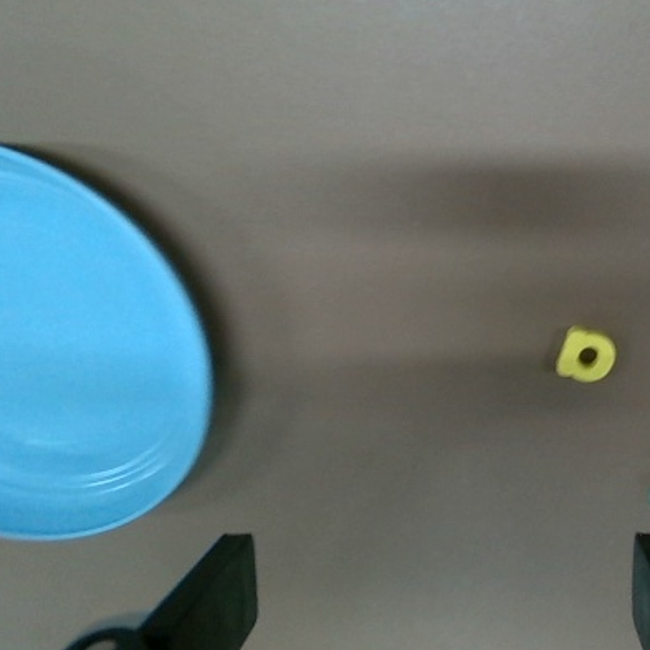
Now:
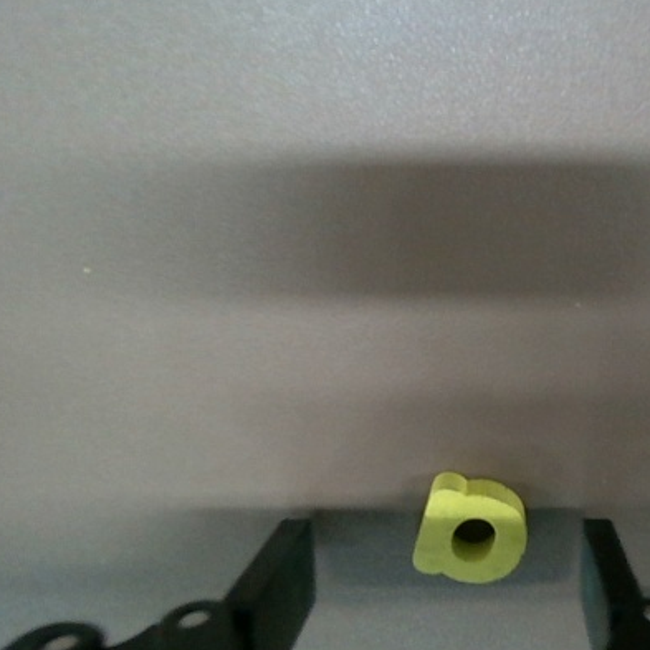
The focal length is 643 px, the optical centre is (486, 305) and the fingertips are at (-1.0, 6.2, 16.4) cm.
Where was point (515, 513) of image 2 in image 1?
[608, 344]
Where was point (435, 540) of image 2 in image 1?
[569, 358]
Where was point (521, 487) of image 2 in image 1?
[610, 332]
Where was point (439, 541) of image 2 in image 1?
[571, 359]
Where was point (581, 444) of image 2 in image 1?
[641, 311]
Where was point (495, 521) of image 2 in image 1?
[598, 349]
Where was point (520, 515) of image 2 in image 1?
[610, 345]
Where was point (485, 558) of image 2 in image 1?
[593, 368]
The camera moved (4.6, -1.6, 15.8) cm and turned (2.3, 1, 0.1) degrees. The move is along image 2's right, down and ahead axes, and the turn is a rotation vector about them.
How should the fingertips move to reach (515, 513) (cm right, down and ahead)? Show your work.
Same point in image 1: (608, 344)
Lens distortion: small
Corrected for the turn = (608, 344) rotated by (-2.3, -1, -0.1) degrees = (597, 370)
Disparity in y = 370 − 513 = -143 px
Pixels from centre = 370 − 305 = 65 px
Depth = (focal length × move down − pixels from centre × move ahead) ÷ disparity = (643 × (-1.6) − 65 × 15.8) ÷ (-143) = (-1028.8 − 1027) ÷ (-143) = -2055.8 ÷ (-143) = 14.4 cm
Right of the camera = (x − centre x) × depth ÷ focal length = (515 − 486) × 14.4 ÷ 643 = 0.6 cm
Down from the camera = (y − centre y) × depth ÷ focal length = (513 − 305) × 14.4 ÷ 643 = 4.7 cm
Offset = (right, down, depth) − fingertips = (0.6, 4.7, 14.4) − (-1.0, 6.2, 16.4) = (1.6, -1.5, -2.0) cm
If I closed now, would that point be between the fingertips? maybe
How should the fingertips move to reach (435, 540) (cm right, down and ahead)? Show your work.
Same point in image 1: (569, 358)
Lens distortion: small
Corrected for the turn = (569, 358) rotated by (-2.3, -1, -0.1) degrees = (558, 384)
Disparity in y = 384 − 540 = -156 px
Pixels from centre = 384 − 305 = 79 px
Depth = (focal length × move down − pixels from centre × move ahead) ÷ disparity = (643 × (-1.6) − 79 × 15.8) ÷ (-156) = (-1028.8 − 1248.2) ÷ (-156) = -2277 ÷ (-156) = 14.6 cm
Right of the camera = (x − centre x) × depth ÷ focal length = (435 − 486) × 14.6 ÷ 643 = -1.2 cm
Down from the camera = (y − centre y) × depth ÷ focal length = (540 − 305) × 14.6 ÷ 643 = 5.3 cm
Offset = (right, down, depth) − fingertips = (-1.2, 5.3, 14.6) − (-1.0, 6.2, 16.4) = (-0.2, -0.9, -1.8) cm
If I closed now, would that point be between the fingertips? maybe
